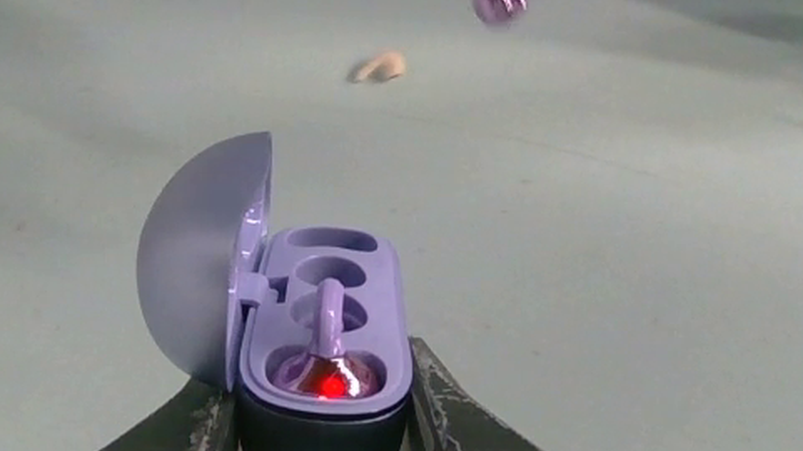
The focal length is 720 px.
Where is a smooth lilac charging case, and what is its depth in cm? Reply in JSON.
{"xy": [232, 298], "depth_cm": 10.3}
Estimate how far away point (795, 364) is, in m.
0.373
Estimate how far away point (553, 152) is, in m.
0.437
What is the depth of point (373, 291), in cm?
12.6
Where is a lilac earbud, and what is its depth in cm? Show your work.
Location: (498, 0)
Edge pixels: (473, 2), (526, 2)
Span in the image = 526 - 473 = 53 px
Real span ≈ 1.8 cm
Depth = focal length × real span / span in the image = 720 × 1.8 / 53 = 24.5 cm
